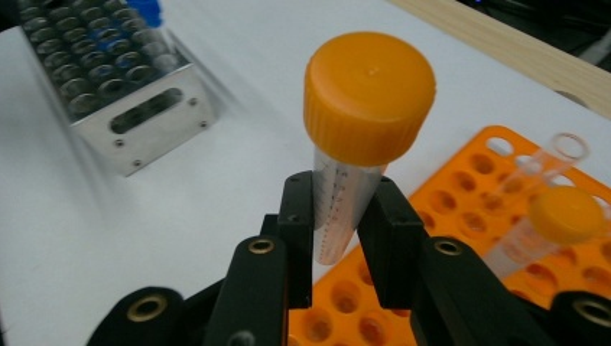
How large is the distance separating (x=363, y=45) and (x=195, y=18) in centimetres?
44.3

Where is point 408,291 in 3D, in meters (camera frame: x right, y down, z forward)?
(0.026, 0.030, 0.079)

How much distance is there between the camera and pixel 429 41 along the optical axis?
1.198 feet

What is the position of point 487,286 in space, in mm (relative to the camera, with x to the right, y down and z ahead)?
(34, 21, 58)

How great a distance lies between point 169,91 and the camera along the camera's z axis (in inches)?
10.89

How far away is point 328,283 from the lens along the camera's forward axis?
0.184m

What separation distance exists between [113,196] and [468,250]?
0.297m

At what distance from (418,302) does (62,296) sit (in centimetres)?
27.5

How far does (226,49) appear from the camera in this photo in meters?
0.380

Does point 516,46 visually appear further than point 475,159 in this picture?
Yes

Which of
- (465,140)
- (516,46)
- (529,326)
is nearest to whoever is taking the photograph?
(529,326)

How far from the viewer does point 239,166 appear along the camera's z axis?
290mm

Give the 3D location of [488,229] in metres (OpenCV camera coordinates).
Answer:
(0.115, 0.036, 0.195)

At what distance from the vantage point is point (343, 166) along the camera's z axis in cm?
6.1

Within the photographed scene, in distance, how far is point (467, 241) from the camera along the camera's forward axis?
0.192 metres

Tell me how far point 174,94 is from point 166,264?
14.7cm

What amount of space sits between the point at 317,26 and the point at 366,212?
1.169ft

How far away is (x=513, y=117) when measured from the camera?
0.983 ft

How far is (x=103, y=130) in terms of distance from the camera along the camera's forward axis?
246 mm

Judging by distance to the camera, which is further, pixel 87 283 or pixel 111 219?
pixel 111 219

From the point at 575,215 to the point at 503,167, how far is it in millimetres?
115

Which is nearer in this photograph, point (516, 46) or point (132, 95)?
point (132, 95)

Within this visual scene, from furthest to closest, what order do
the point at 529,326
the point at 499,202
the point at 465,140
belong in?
the point at 465,140, the point at 499,202, the point at 529,326
